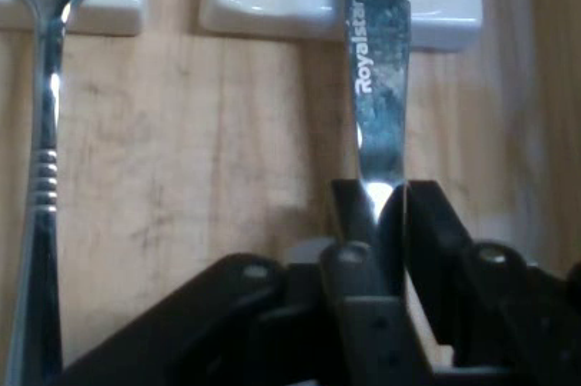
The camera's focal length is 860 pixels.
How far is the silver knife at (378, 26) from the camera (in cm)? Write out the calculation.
Actual size ≈ 1.4 cm
Endpoints: (347, 26), (410, 27)
Size in the image = √((410 − 347)² + (27 − 26)²) = 63 px
Depth = focal length × actual size ÷ size in the image = 860 × 1.4 ÷ 63 = 19.1 cm
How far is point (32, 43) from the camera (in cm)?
22.3
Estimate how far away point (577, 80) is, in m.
0.232
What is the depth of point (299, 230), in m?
0.217
